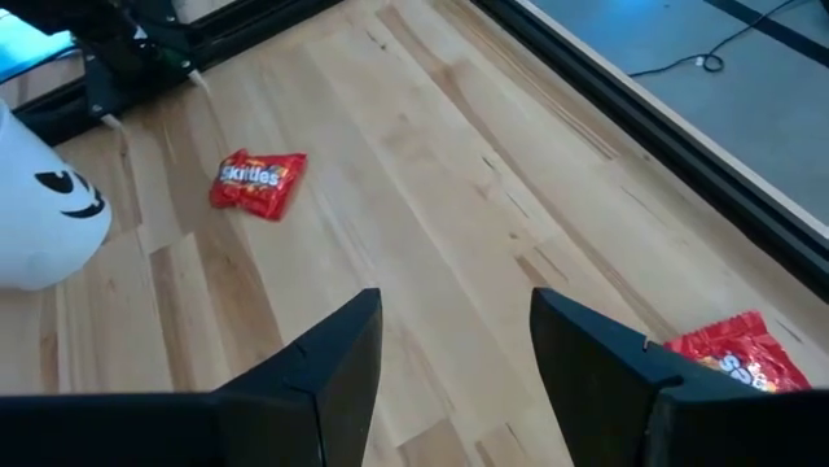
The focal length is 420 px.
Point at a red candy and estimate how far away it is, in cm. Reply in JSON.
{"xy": [257, 179], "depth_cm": 37.6}
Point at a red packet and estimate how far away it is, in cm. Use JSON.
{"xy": [732, 345], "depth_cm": 24.9}
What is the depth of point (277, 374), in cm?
6.2
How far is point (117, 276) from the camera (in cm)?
36.9
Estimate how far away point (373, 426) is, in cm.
27.2
